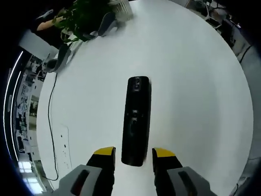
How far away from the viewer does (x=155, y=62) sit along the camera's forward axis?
0.160 meters

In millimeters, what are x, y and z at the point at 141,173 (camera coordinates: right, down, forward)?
(12, 126, 123)

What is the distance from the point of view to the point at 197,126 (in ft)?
0.386

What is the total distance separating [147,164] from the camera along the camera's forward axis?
0.409 feet

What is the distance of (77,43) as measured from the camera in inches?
11.78

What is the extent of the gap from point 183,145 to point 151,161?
0.061m

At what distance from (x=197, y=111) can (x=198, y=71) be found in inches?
3.32

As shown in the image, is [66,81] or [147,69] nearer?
[147,69]

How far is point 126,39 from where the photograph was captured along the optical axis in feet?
0.648

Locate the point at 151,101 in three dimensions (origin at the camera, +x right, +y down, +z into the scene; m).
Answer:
(0.029, -0.006, 0.146)

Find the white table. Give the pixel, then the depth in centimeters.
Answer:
(195, 90), 13.0 centimeters

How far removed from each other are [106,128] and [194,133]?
164 millimetres

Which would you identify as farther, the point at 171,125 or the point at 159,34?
the point at 159,34

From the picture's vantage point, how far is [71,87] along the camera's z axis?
0.213 metres

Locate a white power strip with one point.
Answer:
(66, 149)

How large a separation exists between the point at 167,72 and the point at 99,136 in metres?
0.185

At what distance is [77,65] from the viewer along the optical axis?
0.232 meters

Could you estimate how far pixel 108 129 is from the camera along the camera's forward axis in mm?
155

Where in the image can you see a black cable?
[49, 114]

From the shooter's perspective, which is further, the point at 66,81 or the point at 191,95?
the point at 66,81

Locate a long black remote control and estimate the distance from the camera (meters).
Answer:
[137, 118], 0.131 meters
